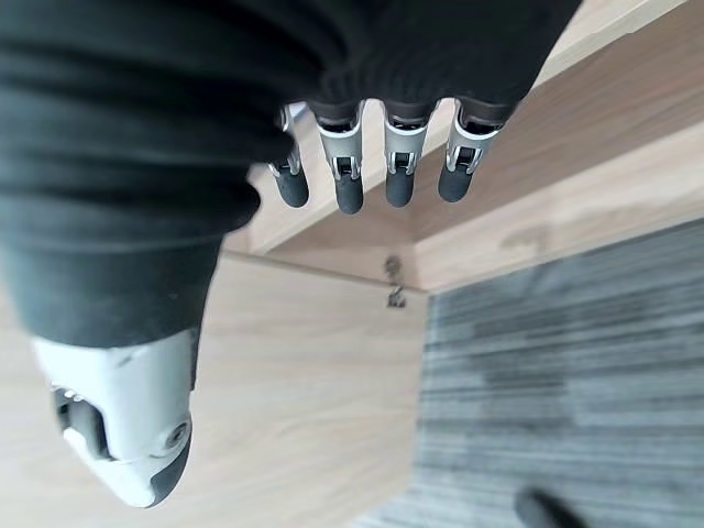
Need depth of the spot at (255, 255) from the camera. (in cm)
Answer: Estimated at 44.3 cm.
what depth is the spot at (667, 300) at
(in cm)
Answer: 50.6 cm from the camera.
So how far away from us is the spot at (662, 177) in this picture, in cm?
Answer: Close to 46.3 cm.
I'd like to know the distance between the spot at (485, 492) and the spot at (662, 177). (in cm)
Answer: It's about 59.0 cm.
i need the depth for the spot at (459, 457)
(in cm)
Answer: Roughly 69.5 cm from the viewpoint.
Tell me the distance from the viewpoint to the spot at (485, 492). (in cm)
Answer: About 65.6 cm.
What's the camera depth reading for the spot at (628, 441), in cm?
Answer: The spot at (628, 441) sits about 52.2 cm away.
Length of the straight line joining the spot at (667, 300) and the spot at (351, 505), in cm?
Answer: It comes to 58.2 cm.
